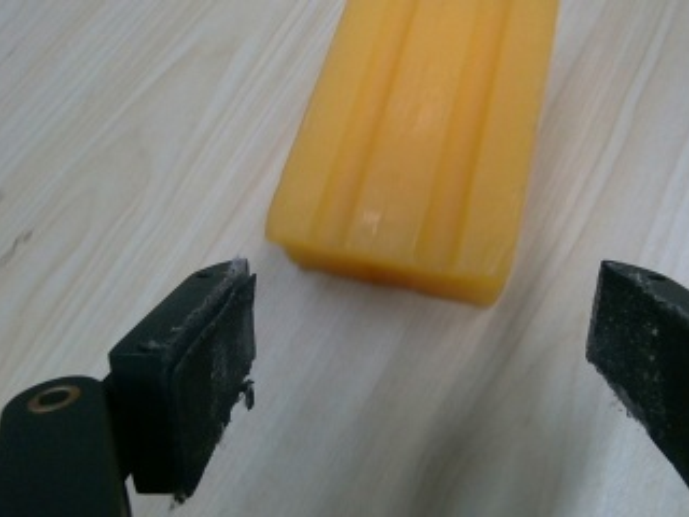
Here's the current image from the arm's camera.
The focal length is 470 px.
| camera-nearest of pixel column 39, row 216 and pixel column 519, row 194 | pixel column 519, row 194 |
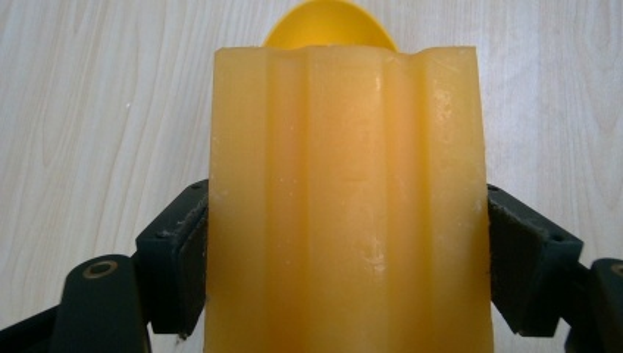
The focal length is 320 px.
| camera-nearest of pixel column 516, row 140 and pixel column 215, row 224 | pixel column 215, row 224 |
